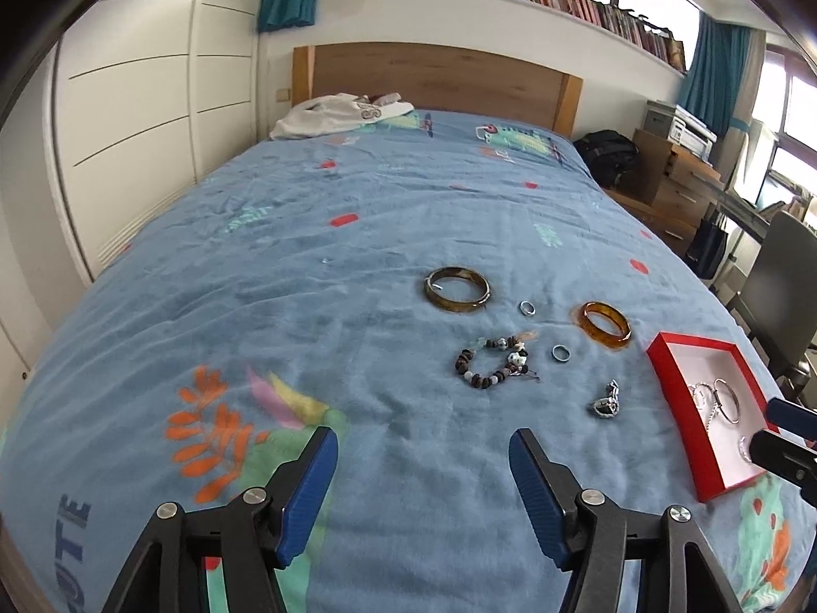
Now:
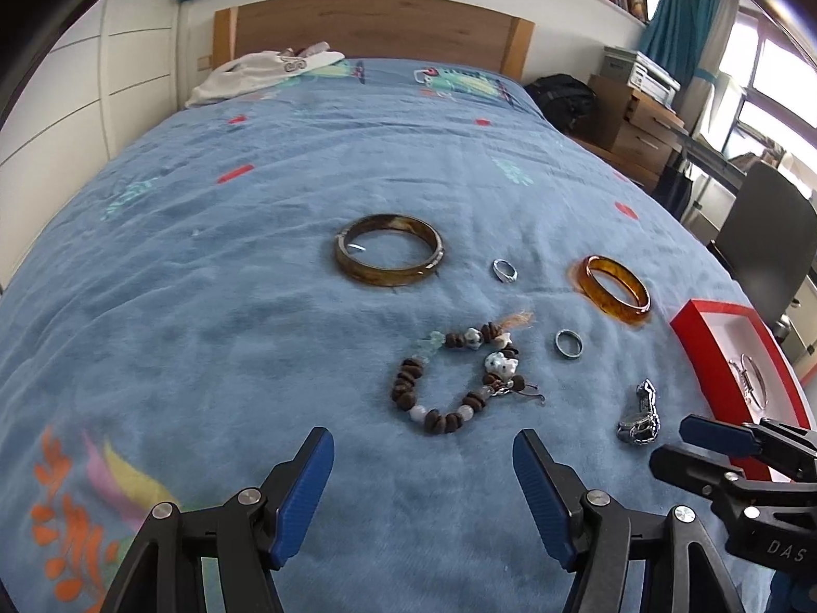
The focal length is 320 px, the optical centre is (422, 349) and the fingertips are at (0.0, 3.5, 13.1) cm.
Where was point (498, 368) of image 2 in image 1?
[515, 360]
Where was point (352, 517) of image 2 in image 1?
[428, 418]
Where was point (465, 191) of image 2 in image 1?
[508, 252]
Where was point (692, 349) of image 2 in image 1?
[659, 368]
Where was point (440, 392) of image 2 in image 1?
[481, 368]
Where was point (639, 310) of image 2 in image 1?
[620, 339]
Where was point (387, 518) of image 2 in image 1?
[446, 423]
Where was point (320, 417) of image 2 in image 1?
[417, 371]
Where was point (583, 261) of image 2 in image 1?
[583, 305]
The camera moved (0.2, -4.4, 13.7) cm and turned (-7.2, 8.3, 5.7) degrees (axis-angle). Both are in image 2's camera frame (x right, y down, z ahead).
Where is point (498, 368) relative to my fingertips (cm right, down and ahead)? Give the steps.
Same point in image 1: (515, 360)
Lens distortion: small
Without the rotation = (515, 360) rotated by (7.2, -8.3, -5.7) degrees = (465, 313)
Parallax in y = 313 - 368 = -55 px
Pixels from centre = 313 - 349 = -36 px
Depth = (focal length * move down - pixels from centre * move ahead) / parallax = (320 * (-4.4) - (-36) * 13.7) / (-55) = (-1408 - (-493.2)) / (-55) = -914.8 / (-55) = 16.6 cm
Right of the camera = (x - centre x) * depth / focal length = (498 - 422) * 16.6 / 320 = 3.9 cm
Down from the camera = (y - centre y) * depth / focal length = (368 - 349) * 16.6 / 320 = 1.0 cm
From the fingertips = (right, down, depth) - fingertips = (3.9, 1.0, 16.6) - (0.0, 3.5, 13.1) = (3.9, -2.5, 3.5) cm
Between the fingers? no
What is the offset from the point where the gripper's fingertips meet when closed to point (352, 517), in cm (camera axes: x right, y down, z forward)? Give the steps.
Same point in image 1: (428, 418)
Lens distortion: too large to triangulate
Estimated depth ~ 11.8 cm
Right of the camera ~ -2.9 cm
Down from the camera ~ 7.0 cm
From the fingertips = (right, down, depth) - fingertips = (-2.9, 7.0, 11.8) - (0.0, 3.5, 13.1) = (-2.9, 3.5, -1.3) cm
Between the fingers? no
